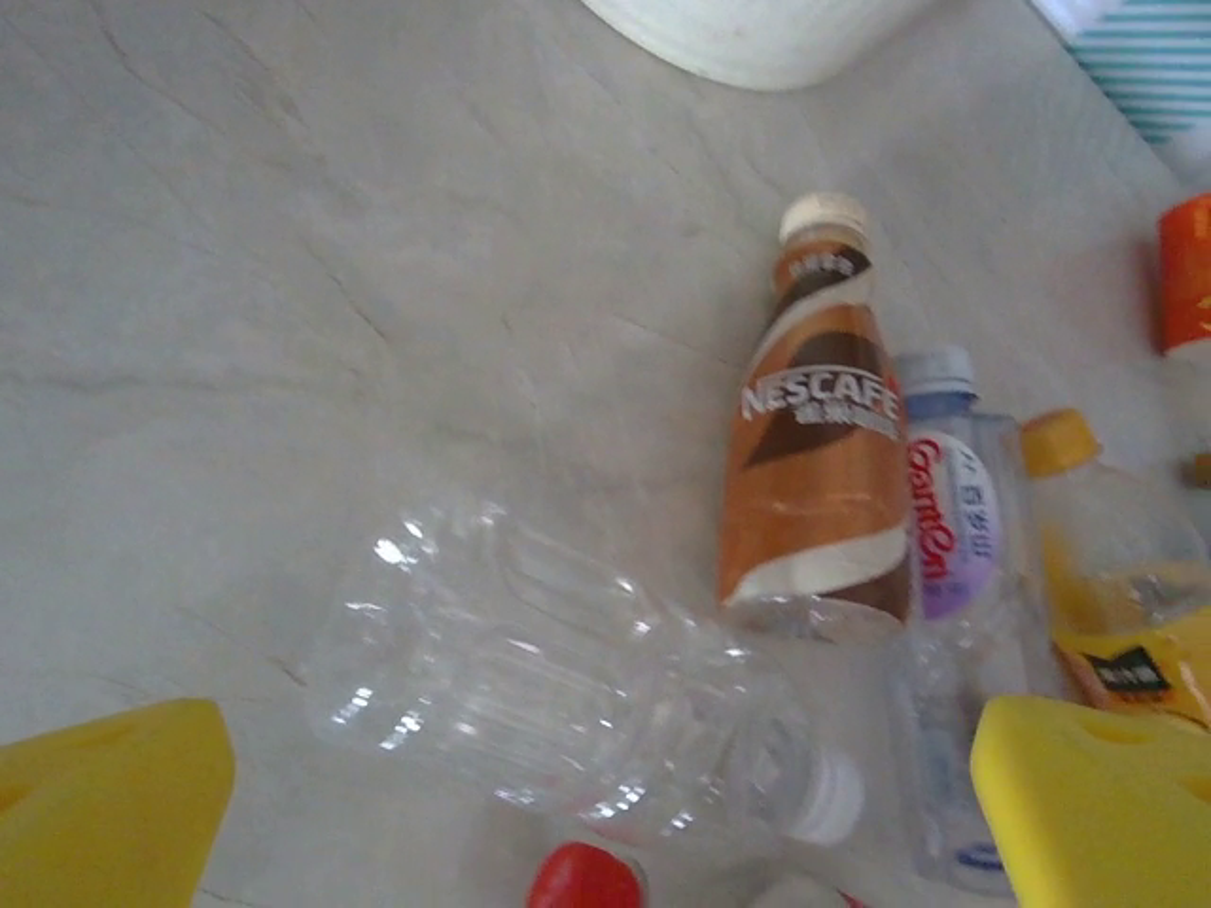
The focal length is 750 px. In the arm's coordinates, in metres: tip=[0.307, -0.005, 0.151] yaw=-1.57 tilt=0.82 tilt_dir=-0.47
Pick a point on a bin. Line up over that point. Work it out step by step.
Bin: at (757, 34)
Spot straight below the gripper: (391, 690)
Gap right in the picture ≈ 0.110 m
Gap up in the picture ≈ 0.232 m
Picture right, in the arm's axes = (cos(yaw), sin(yaw)) = (cos(-1.57), sin(-1.57)) = (0.001, -1.000)
Picture up, in the arm's axes = (-sin(yaw), cos(yaw)) = (1.000, 0.001)
Move = gap right * picture right + gap up * picture up = 0.110 * (0.001, -1.000) + 0.232 * (1.000, 0.001) = (0.232, -0.110) m
Target = tip + move = (0.307, -0.005) + (0.232, -0.110) = (0.539, -0.115) m
Length of the move = sqrt(0.232^2 + (-0.110)^2) = 0.257 m
Lined up already (within 0.02 m)? 0.257 >= 0.02, so no
